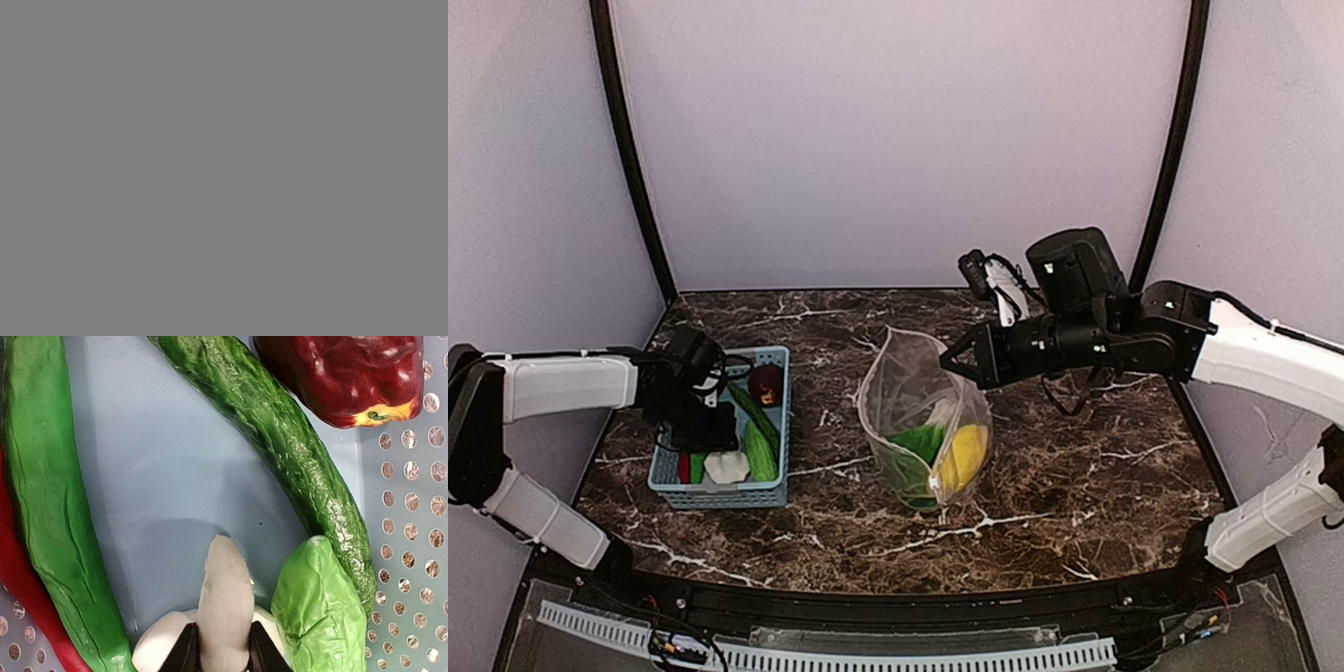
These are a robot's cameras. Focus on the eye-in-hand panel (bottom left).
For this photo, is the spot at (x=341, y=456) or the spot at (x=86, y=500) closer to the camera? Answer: The spot at (x=86, y=500), I think.
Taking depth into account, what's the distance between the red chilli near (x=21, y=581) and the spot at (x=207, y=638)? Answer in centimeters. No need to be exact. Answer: About 8 centimeters, straight-line.
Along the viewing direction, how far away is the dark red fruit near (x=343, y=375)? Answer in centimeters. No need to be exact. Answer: Its depth is about 6 centimeters.
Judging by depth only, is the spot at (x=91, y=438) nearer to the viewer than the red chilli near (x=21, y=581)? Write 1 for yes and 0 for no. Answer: 0
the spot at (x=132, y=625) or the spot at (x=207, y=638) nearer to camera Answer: It looks like the spot at (x=207, y=638) is nearer.
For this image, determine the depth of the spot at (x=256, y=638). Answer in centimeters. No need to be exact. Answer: The depth is 8 centimeters.
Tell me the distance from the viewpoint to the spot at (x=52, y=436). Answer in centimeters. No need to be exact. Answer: Looks like 7 centimeters.
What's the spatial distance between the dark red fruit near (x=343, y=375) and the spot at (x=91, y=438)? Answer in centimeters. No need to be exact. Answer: About 10 centimeters apart.
